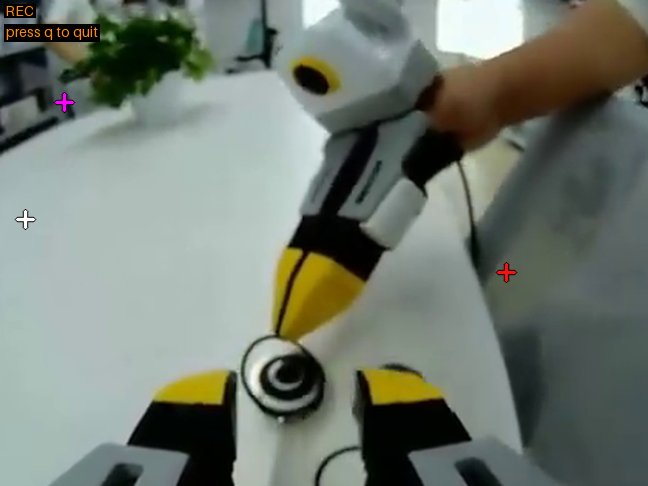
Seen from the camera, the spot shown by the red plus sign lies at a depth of 26.3 centimeters.
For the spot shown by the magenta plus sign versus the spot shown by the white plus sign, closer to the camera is the spot shown by the white plus sign.
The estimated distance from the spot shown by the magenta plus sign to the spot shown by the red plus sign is 246.1 centimeters.
